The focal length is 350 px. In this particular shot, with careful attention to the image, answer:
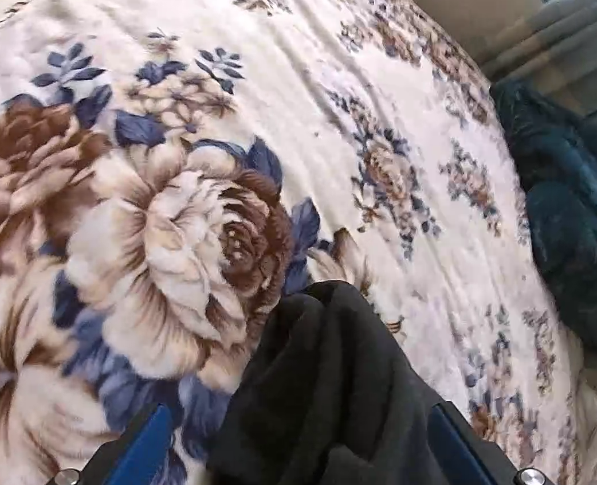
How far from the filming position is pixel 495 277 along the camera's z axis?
21.03 inches

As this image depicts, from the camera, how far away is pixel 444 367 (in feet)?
1.204

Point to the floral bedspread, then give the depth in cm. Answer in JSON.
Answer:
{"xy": [122, 175], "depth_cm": 23.4}

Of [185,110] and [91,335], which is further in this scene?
[185,110]

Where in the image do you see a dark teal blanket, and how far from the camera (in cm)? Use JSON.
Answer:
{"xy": [581, 237], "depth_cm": 65.1}

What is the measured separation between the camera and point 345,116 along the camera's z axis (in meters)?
0.428

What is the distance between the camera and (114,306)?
0.636 feet

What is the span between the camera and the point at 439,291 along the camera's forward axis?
0.413 meters

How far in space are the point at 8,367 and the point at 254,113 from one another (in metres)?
0.302

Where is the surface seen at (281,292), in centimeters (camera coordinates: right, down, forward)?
(-1.4, 3.9, 27.5)

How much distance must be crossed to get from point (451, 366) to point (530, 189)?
0.675m

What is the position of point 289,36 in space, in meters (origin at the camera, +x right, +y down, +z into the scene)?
(-0.013, -0.295, 0.438)

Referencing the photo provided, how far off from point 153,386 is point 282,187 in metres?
0.200

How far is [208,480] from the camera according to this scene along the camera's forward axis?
0.178 meters

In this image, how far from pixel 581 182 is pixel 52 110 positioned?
1051 mm

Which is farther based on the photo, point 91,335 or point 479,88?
point 479,88

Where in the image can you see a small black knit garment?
[328,433]

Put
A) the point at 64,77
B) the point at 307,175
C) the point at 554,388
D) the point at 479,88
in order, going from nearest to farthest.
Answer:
the point at 64,77, the point at 307,175, the point at 554,388, the point at 479,88

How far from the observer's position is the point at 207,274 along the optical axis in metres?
0.239

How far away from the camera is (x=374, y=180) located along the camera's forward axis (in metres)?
0.411
